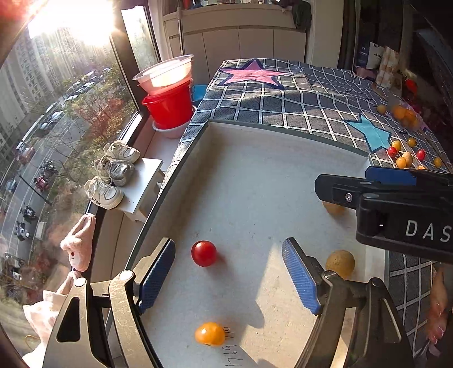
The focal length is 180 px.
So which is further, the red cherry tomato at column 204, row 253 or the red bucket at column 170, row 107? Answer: I think the red bucket.
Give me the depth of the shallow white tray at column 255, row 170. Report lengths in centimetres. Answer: The depth is 19.4 centimetres.
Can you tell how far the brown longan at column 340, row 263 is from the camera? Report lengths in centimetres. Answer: It's roughly 10.9 centimetres from the lens.
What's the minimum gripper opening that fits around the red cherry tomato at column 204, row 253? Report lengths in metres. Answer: roughly 0.022 metres
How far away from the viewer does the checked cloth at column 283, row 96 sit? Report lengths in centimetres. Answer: 28.0 centimetres, roughly.
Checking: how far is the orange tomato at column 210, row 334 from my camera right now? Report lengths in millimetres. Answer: I'd say 93 millimetres.
